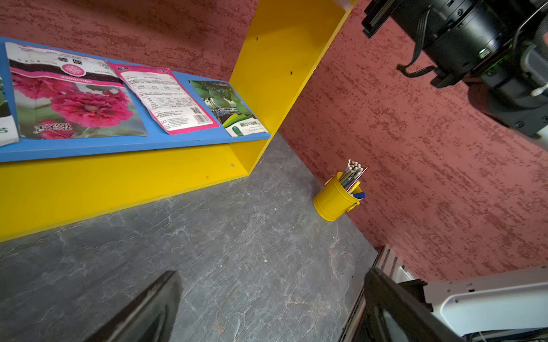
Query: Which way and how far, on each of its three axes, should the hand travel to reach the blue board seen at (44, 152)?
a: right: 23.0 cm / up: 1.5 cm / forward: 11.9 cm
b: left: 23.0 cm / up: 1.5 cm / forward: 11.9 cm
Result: b
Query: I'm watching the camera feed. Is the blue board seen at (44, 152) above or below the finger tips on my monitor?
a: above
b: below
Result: a
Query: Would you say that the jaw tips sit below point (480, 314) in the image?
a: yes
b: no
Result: b
